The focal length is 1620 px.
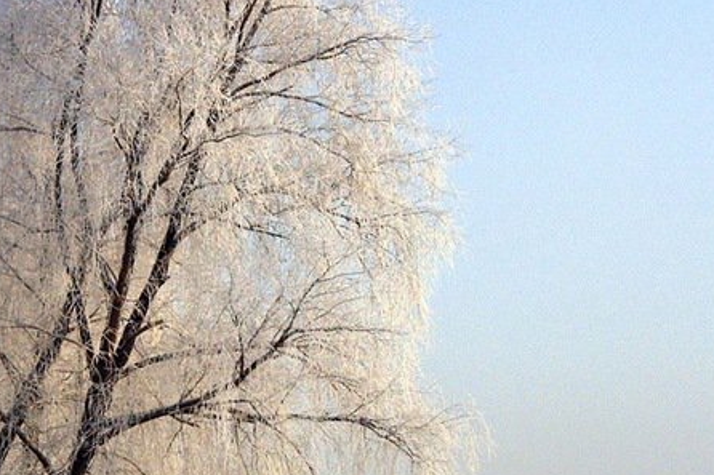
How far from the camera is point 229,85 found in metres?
18.6

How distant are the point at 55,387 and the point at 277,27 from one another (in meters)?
4.97

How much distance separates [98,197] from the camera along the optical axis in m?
18.3

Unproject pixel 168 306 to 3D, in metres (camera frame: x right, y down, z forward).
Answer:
(-2.24, 0.83, 19.57)

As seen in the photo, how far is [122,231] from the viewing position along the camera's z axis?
61.4ft

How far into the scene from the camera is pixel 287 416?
18.5 m

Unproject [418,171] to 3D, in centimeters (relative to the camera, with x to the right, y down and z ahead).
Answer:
(73, -78, 1917)

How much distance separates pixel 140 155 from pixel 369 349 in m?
3.39

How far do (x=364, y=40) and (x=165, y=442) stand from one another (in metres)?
5.30

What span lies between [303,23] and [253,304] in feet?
11.2

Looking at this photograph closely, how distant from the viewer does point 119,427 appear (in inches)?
728

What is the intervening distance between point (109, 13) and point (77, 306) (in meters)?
3.49

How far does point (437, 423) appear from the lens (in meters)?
18.6

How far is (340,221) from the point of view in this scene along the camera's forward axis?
61.5ft

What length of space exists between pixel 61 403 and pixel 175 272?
2025 millimetres

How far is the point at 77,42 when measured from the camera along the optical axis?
1894 cm

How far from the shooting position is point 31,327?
1890 cm

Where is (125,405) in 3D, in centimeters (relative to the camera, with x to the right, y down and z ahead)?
(-267, 195, 1894)
